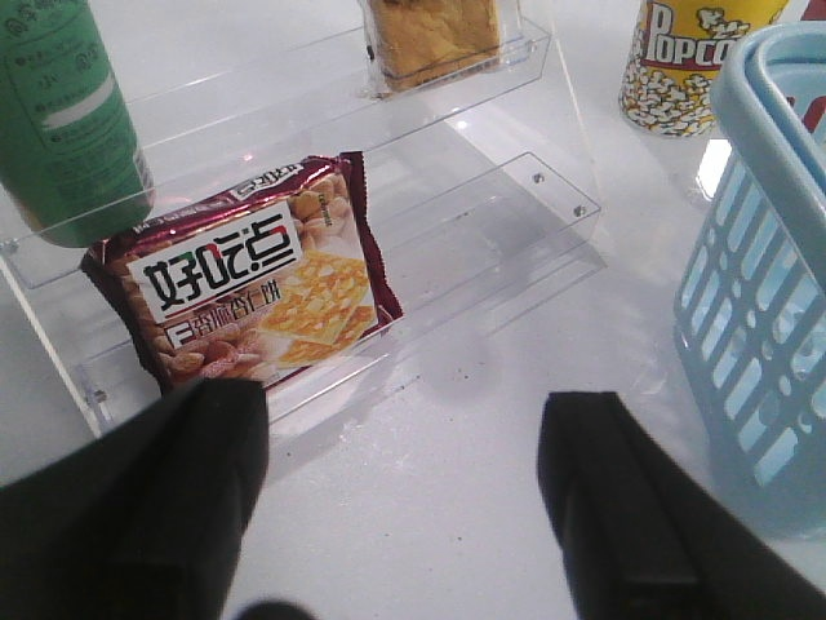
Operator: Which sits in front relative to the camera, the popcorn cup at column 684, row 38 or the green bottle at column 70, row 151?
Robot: The green bottle
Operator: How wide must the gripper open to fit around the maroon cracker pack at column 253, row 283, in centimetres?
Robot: 14 centimetres
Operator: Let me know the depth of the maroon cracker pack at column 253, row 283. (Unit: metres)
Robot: 0.33 metres
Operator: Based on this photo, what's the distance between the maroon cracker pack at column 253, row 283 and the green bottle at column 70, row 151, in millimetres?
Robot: 101 millimetres
